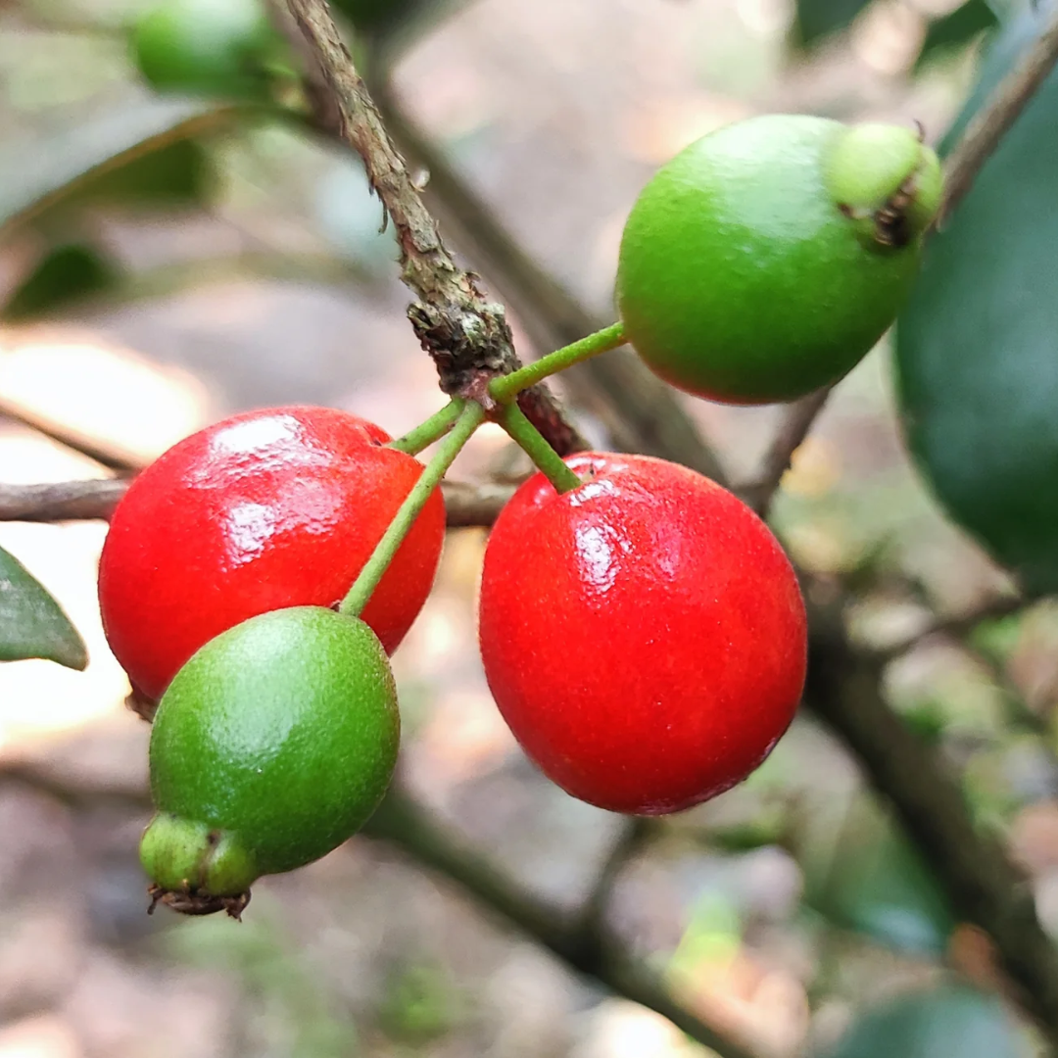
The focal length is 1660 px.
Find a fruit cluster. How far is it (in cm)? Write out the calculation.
Pixel: (569, 554)
Endpoints: (144, 841), (937, 199)
Span in the image = sqrt((937 - 144)**2 + (841 - 199)**2) = 1020 px
Actual span ~ 4.4 cm
Distance from the camera = focal length * actual span / span in the image = 1660 * 4.4 / 1020 = 7.2 cm
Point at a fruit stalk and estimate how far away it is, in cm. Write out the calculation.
Pixel: (410, 509)
Endpoints: (345, 612), (476, 401)
Span in the image = sqrt((476 - 345)**2 + (612 - 401)**2) = 248 px
Actual span ~ 1.1 cm
Distance from the camera = focal length * actual span / span in the image = 1660 * 1.1 / 248 = 7.4 cm
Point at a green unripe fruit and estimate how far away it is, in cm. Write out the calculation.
Pixel: (776, 254)
Endpoints: (636, 349), (928, 149)
Span in the image = sqrt((928 - 636)**2 + (349 - 149)**2) = 354 px
Actual span ~ 1.4 cm
Distance from the camera = focal length * actual span / span in the image = 1660 * 1.4 / 354 = 6.6 cm
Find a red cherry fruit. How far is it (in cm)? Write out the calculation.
Pixel: (642, 634)
Endpoints: (568, 459), (704, 798)
Span in the image = sqrt((704 - 568)**2 + (798 - 459)**2) = 365 px
Actual span ~ 1.6 cm
Distance from the camera = focal length * actual span / span in the image = 1660 * 1.6 / 365 = 7.3 cm
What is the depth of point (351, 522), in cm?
7.3
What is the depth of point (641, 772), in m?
0.072
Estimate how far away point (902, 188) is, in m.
0.065
